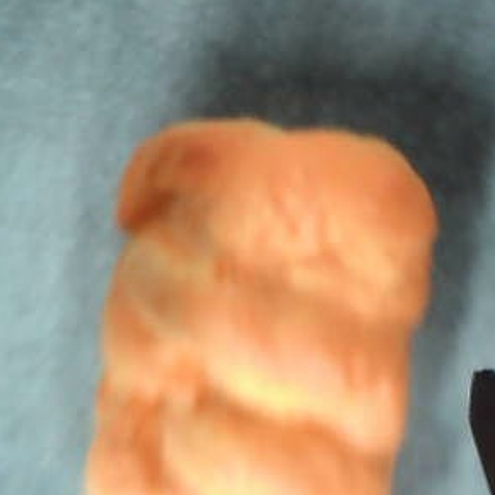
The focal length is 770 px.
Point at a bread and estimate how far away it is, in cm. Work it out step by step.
Location: (268, 292)
Opposite edges: (104, 364), (404, 400)
Size in pixels = sqrt((404 - 104)^2 + (400 - 364)^2) = 302 px
Actual size: about 4.9 cm
Distance from the camera = focal length * actual size / size in pixels = 770 * 4.9 / 302 = 12.5 cm
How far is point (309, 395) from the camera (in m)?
0.115
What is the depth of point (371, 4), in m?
0.148
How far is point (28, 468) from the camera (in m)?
0.183
